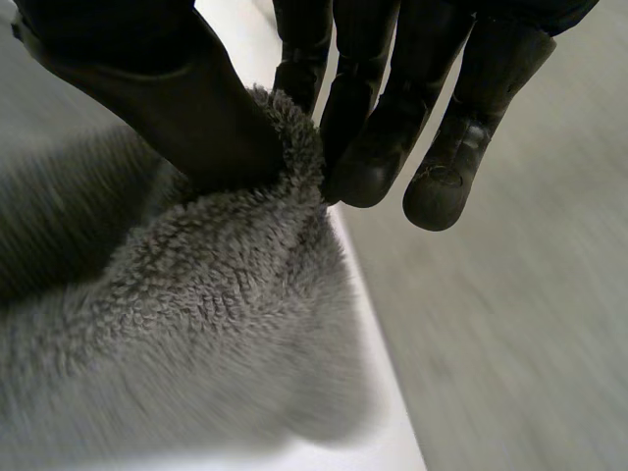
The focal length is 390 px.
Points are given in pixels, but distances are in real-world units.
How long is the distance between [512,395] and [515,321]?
10.3 cm

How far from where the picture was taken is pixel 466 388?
56.3 cm

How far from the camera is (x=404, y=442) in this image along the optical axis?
1.751ft

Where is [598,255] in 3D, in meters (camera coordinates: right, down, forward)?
(0.391, 0.032, 0.521)

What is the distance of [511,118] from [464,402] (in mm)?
441

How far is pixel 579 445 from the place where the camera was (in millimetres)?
491

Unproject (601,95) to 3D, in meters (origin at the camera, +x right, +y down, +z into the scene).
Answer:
(0.421, -0.198, 0.555)

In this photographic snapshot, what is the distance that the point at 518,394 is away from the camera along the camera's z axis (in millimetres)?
532

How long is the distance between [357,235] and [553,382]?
357mm

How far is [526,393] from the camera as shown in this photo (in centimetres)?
52.8

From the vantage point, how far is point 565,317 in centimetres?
52.4

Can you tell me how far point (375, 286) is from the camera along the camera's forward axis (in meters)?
0.656

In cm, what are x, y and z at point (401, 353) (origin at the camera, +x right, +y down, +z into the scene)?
(14.5, 19.3, 61.4)

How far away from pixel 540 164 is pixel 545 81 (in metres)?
0.134

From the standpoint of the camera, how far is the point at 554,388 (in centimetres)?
51.4

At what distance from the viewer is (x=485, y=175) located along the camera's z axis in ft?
1.997

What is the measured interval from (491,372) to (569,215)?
25.1 centimetres

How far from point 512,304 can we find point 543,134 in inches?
10.25
